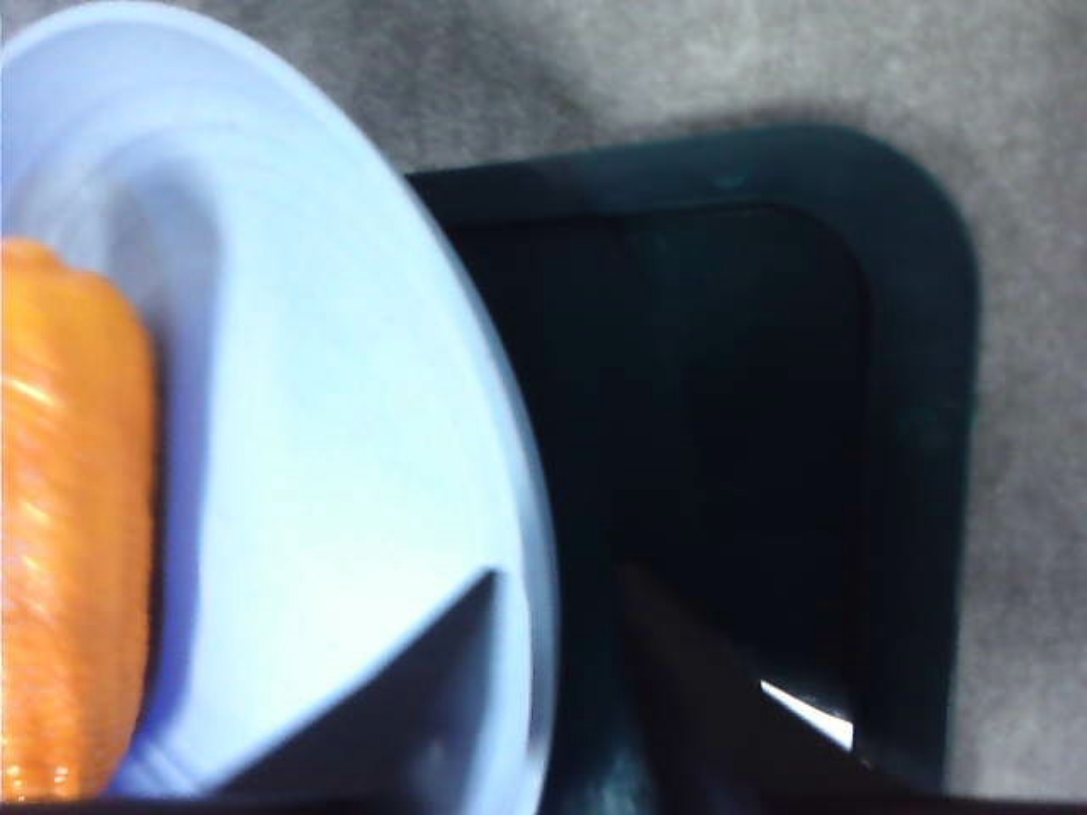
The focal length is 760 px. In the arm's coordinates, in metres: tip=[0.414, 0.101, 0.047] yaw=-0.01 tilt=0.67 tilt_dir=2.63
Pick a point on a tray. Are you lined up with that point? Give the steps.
Tray: pixel (732, 425)
Where the gripper would land, going straight down: (593, 575)
Error right in the picture ≈ 0.024 m
Error up in the picture ≈ 0.028 m
Picture right, in the arm's axes = (cos(yaw), sin(yaw)) = (cos(-0.01), sin(-0.01)) = (1.000, -0.010)
Picture up, in the arm's axes = (-sin(yaw), cos(yaw)) = (0.010, 1.000)
Move = error right × picture right + error up × picture up = 0.024 × (1.000, -0.010) + 0.028 × (0.010, 1.000) = (0.024, 0.028) m
Target = tip + move = (0.414, 0.101) + (0.024, 0.028) = (0.438, 0.129) m
Distance to move = √(0.024² + 0.028²) = 0.037 m
Lined up (within 0.02 m)? 0.037 ≥ 0.02, so no
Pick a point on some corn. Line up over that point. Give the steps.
Corn: pixel (68, 544)
Where the gripper would land, going straight down: (593, 575)
Error right in the picture ≈ -0.100 m
Error up in the picture ≈ -0.001 m
Picture right, in the arm's axes = (cos(yaw), sin(yaw)) = (cos(-0.01), sin(-0.01)) = (1.000, -0.010)
Picture up, in the arm's axes = (-sin(yaw), cos(yaw)) = (0.010, 1.000)
Move = error right × picture right + error up × picture up = -0.100 × (1.000, -0.010) + (-0.001) × (0.010, 1.000) = (-0.100, 0.000) m
Target = tip + move = (0.414, 0.101) + (-0.100, 0.000) = (0.314, 0.101) m
Distance to move = √((-0.100)² + 0.000²) = 0.100 m
Already lined up (within 0.02 m)? 0.100 ≥ 0.02, so no
